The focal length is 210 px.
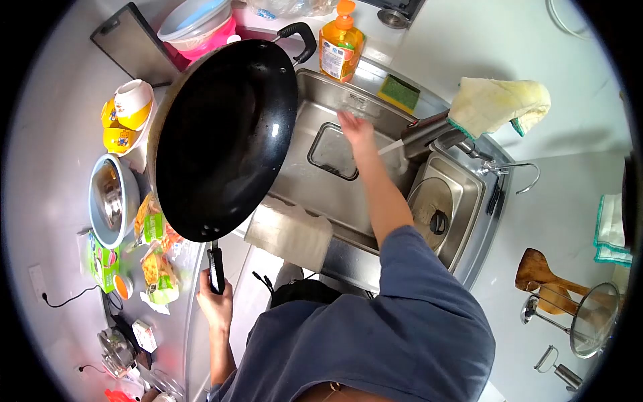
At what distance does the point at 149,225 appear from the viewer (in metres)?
0.406

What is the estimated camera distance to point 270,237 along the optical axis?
1.733 ft

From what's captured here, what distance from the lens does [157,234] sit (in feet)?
1.375

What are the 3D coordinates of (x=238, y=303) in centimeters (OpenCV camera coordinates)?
(-69.2, 83.4, 144.6)

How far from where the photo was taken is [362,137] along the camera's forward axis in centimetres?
45.8

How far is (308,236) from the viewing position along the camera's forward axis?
21.22 inches

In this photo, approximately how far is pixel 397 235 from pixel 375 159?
0.575 feet

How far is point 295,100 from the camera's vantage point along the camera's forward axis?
41.0cm

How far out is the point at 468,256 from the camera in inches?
21.84

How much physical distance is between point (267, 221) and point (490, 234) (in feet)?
2.393

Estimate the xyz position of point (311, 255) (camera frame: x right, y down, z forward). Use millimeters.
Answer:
(-29, 142, 535)

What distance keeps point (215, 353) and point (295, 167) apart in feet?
2.005

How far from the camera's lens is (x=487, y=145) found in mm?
529

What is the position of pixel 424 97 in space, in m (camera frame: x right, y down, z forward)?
(0.295, -0.305, 0.491)

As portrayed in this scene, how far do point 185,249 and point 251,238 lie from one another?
9.41 inches

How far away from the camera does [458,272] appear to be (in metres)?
0.557

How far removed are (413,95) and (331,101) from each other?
28.7cm

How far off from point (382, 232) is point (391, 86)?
40.9 centimetres
